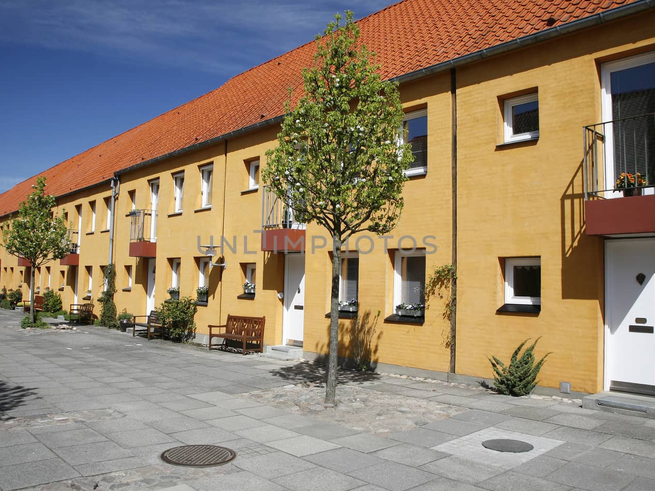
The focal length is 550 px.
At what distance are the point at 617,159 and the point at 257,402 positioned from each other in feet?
21.7

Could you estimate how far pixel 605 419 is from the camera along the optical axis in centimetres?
736

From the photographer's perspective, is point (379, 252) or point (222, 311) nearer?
point (379, 252)

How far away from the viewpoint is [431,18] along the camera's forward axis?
13.2 meters

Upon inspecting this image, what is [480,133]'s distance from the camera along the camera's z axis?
32.7ft

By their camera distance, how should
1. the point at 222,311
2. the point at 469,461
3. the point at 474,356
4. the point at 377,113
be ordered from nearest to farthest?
the point at 469,461, the point at 377,113, the point at 474,356, the point at 222,311

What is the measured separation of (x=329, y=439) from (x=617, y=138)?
622 cm

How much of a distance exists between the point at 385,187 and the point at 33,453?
5490mm

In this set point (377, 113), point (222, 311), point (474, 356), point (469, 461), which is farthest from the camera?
point (222, 311)

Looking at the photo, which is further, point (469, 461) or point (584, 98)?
point (584, 98)

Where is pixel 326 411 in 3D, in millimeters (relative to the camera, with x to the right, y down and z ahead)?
(-9, 2366, 7898)

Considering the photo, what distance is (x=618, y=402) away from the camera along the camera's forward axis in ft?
25.0

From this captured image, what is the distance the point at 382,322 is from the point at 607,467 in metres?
5.99

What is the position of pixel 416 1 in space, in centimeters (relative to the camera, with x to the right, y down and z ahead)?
(242, -668, 1515)

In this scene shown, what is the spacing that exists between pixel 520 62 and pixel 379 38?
5498 millimetres

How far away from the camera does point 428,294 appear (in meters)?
10.5

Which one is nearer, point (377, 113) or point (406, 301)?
point (377, 113)

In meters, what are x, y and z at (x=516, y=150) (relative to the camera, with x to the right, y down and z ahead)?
(3.19, -1.61, 9.45)

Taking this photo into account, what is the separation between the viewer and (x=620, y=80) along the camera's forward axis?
8714 mm

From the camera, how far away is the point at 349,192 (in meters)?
8.04

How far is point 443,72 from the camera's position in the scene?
1067 cm

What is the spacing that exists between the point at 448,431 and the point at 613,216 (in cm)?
369

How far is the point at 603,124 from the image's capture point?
8.45 metres
